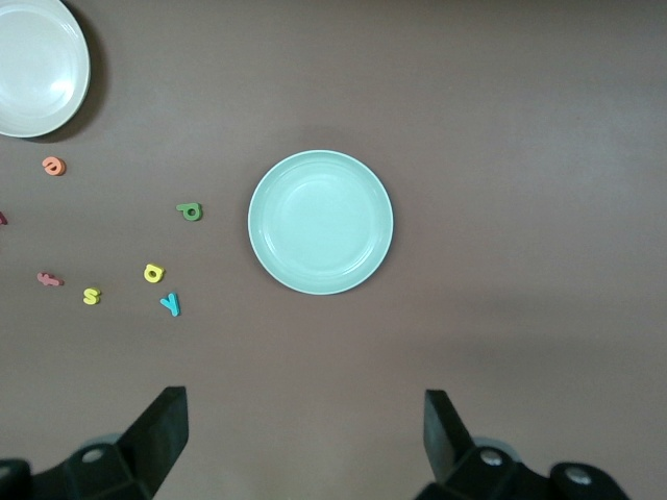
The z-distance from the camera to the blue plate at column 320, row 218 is 574 mm.
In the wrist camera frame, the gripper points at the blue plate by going up.
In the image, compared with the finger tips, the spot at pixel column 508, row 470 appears lower.
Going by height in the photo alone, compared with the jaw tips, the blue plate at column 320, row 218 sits higher.
